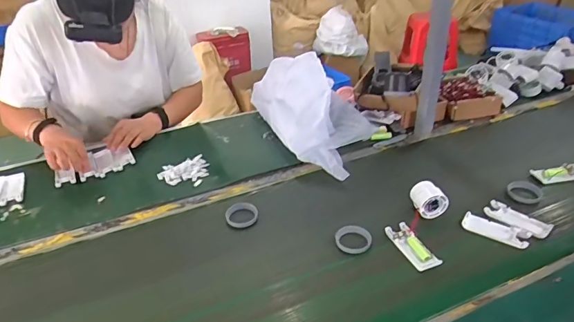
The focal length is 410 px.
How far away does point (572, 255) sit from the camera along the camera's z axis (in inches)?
24.77

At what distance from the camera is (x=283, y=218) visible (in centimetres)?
77.0

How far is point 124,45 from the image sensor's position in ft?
3.44

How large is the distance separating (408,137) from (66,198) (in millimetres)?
774

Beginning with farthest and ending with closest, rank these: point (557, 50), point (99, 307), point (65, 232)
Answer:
point (557, 50), point (65, 232), point (99, 307)

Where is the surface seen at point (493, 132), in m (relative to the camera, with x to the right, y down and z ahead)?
(0.526, -0.073, 1.052)

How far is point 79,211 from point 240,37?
84.90 inches

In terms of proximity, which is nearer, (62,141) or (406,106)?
(62,141)

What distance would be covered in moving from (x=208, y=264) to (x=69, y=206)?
325mm

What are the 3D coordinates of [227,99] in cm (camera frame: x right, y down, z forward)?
(-36.8, -37.6, 253.8)

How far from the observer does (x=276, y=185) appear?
0.83 m

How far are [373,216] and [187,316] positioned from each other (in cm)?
36.3

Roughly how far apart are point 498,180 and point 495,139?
0.777ft

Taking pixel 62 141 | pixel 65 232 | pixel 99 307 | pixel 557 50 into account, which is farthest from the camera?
pixel 557 50

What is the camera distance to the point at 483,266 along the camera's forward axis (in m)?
0.65

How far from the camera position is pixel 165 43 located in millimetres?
1100

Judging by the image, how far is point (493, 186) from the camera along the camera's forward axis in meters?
0.82

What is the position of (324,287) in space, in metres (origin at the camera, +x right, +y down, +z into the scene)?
(0.060, 0.203, 0.659)

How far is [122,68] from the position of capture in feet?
3.46

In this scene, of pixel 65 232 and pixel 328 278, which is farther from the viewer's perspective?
pixel 65 232

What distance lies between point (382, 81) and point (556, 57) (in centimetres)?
71.9

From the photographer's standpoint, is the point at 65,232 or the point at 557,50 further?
the point at 557,50

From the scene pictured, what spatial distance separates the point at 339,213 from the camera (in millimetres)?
774
